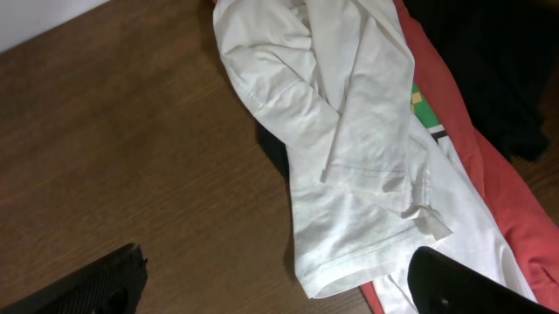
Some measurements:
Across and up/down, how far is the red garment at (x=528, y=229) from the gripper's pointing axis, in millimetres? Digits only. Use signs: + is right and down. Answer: +236, +101
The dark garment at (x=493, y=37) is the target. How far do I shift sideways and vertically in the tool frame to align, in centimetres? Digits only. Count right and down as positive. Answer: +23, -6
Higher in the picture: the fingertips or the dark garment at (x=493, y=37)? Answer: the dark garment at (x=493, y=37)
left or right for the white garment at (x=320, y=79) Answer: right
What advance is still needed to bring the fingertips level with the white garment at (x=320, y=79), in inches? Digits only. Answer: 8
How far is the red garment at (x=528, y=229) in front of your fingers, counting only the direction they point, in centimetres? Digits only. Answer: 14
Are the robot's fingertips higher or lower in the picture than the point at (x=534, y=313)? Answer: higher
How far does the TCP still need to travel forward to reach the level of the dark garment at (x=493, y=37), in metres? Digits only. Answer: 0.26
